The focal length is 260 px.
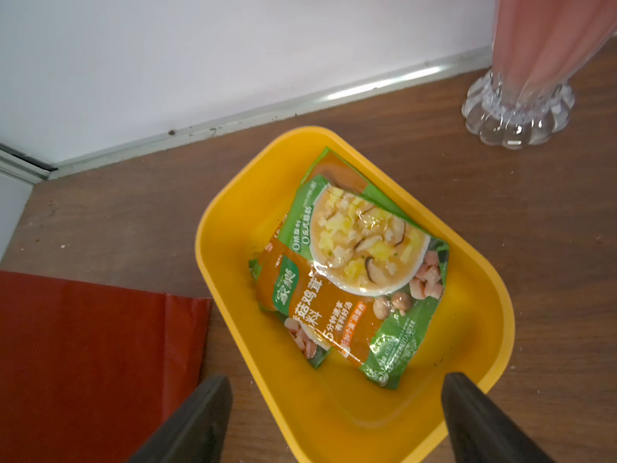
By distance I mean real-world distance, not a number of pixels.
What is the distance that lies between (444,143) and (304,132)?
0.502 ft

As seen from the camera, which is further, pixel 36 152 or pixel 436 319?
pixel 36 152

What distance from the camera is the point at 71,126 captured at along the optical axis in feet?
1.516

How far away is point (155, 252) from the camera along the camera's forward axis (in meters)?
0.360

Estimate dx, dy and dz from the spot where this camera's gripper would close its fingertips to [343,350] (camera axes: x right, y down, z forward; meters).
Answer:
(0.022, 0.035, 0.104)

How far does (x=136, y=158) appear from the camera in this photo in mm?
454

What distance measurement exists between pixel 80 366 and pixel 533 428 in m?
0.307

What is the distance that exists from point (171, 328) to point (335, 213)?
17.6 centimetres

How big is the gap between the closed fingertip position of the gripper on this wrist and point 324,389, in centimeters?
14.2

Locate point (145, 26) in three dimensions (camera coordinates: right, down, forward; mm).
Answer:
(-184, -217, 304)

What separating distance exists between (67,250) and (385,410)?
1.653 feet

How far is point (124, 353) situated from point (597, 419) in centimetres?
33.5

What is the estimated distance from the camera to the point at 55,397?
16.1cm

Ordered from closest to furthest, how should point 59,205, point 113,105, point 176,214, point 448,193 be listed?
point 448,193
point 176,214
point 113,105
point 59,205

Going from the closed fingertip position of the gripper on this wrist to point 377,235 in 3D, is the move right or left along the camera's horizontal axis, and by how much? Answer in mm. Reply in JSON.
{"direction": "right", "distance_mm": 47}

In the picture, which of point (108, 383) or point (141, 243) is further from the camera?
point (141, 243)

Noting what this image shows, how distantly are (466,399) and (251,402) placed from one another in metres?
0.220

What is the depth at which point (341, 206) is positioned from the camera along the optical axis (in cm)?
20.4

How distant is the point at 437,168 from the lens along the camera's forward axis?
0.867 feet

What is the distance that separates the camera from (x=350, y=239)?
199 millimetres

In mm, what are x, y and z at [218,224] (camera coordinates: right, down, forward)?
(-85, -6, 252)

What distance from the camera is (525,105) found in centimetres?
22.2

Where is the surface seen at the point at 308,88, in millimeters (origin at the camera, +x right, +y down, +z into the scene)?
(2, -187, 364)

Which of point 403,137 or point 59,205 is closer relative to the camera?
point 403,137

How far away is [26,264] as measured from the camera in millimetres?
449

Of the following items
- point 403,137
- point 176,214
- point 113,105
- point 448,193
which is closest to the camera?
point 448,193

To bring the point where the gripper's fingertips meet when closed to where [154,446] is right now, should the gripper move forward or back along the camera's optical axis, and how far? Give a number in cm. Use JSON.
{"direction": "back", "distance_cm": 3.1}
